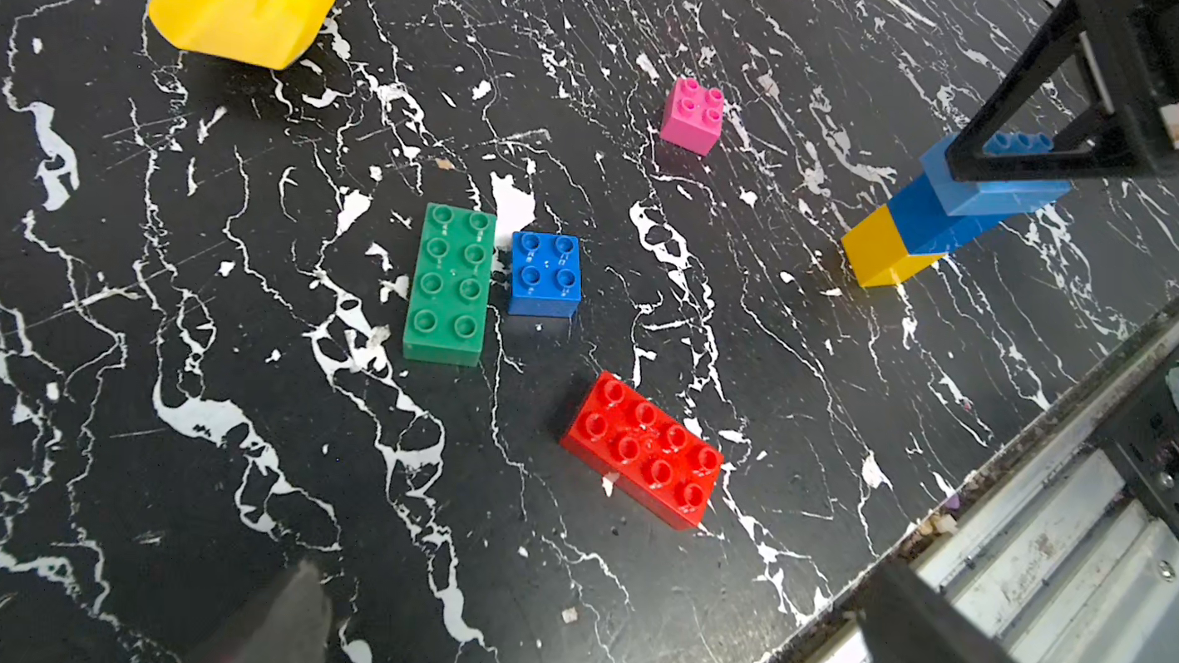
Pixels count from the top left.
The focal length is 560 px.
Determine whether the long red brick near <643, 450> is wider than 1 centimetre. Yes.
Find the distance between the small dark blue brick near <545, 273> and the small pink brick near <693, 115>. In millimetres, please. Approximately 139 millimetres.
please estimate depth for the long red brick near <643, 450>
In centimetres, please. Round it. About 23 centimetres from the camera.
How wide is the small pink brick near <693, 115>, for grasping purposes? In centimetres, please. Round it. About 4 centimetres.
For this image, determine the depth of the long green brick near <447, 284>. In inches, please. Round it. It's about 9 inches away.
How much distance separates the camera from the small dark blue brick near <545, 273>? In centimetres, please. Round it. Depth: 25 centimetres.
